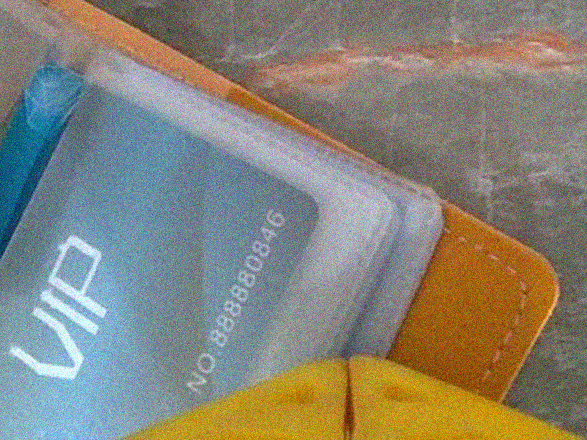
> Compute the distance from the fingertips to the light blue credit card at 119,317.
Roughly 3.5 centimeters.
